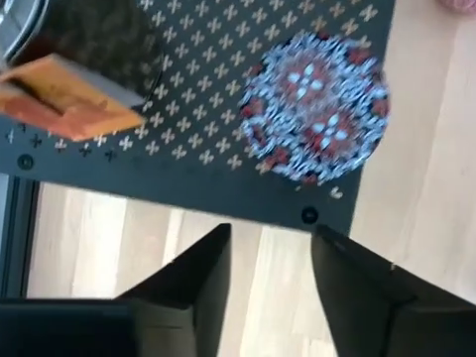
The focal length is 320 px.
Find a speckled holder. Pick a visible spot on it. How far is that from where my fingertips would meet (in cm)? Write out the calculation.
Where the fingertips would meet: pixel (270, 237), depth ≈ 11.0 cm
Speckled holder: pixel (313, 103), depth ≈ 13.3 cm
Forward = object depth - fingertip depth = 13.3 - 11.0 = 2.3 cm
Right of the fingertips ≈ 2.0 cm
Down from the fingertips ≈ -5.1 cm
Distance = √(forward² + right² + down²) = √(2.3² + 2.0² + (-5.1)²) = 5.9 cm
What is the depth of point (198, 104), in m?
0.179
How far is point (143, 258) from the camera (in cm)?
33.1
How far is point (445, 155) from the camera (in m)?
0.293
